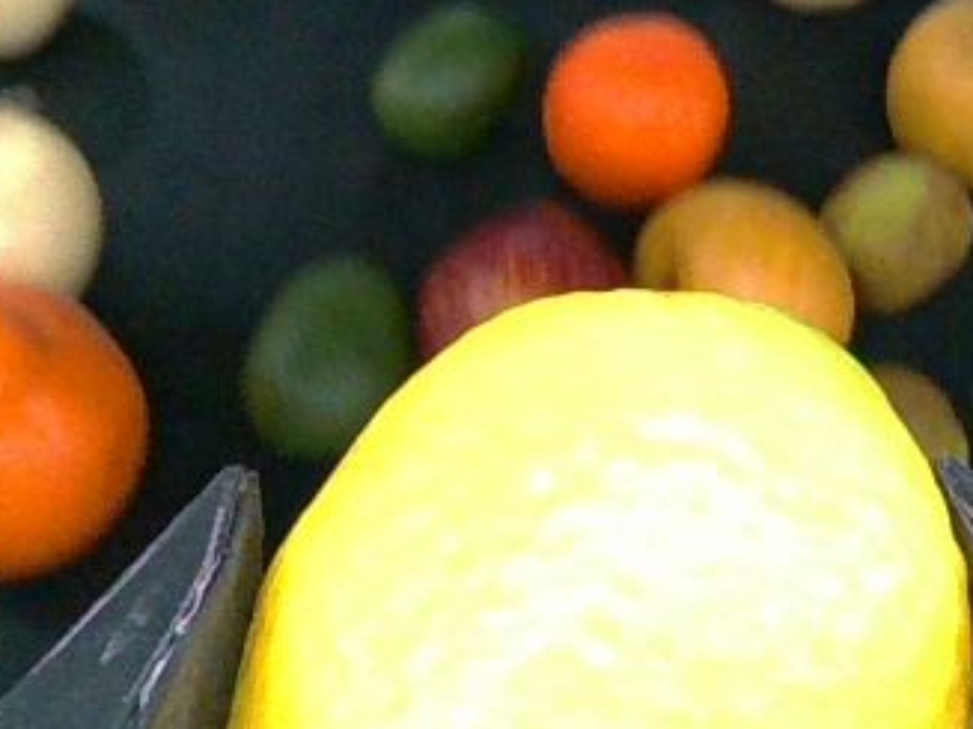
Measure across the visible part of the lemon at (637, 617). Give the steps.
Real span ≈ 5.4 cm
Edges: (254, 617), (971, 617)
Span in pixels = 971 − 254 = 717 px
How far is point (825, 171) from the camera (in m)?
0.567
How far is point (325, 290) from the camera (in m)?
0.451
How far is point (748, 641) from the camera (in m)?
0.079
